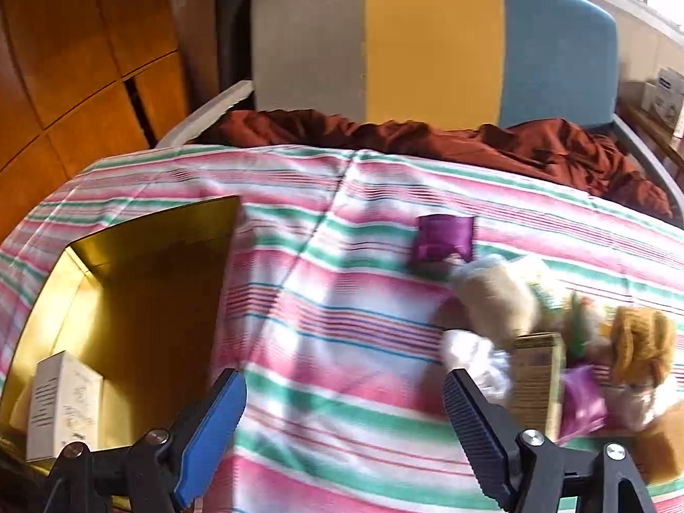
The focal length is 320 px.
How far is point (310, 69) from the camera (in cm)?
78.6
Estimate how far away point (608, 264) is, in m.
0.27
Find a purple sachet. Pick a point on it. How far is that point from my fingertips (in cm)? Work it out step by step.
Where the fingertips would meet: pixel (346, 372), depth ~ 12.9 cm
Purple sachet: pixel (444, 235), depth ~ 26.4 cm
Forward = object depth - fingertip depth = 26.4 - 12.9 = 13.5 cm
Right of the fingertips ~ 8.6 cm
Down from the fingertips ~ -7.9 cm
Distance = sqrt(forward**2 + right**2 + down**2) = sqrt(13.5**2 + 8.6**2 + (-7.9)**2) = 17.8 cm
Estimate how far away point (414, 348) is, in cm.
23.4
